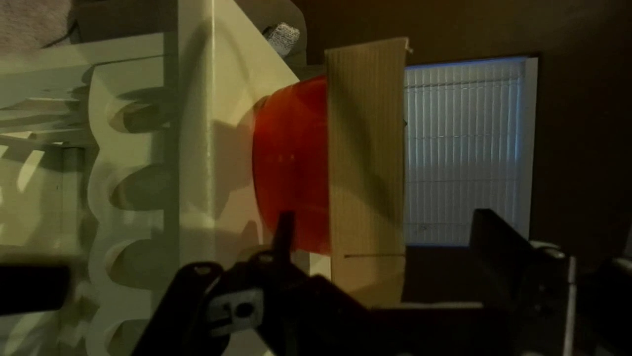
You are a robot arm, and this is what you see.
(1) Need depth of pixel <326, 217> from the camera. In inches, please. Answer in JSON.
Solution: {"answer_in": 7.3}
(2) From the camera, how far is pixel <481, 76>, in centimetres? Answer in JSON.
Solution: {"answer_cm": 204.1}
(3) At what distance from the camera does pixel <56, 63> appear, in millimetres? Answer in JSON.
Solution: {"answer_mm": 196}
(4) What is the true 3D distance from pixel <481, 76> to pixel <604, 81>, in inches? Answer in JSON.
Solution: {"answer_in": 23.3}
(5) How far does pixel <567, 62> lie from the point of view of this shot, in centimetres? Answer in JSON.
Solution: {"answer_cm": 190.5}
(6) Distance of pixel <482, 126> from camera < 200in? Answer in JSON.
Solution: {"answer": true}
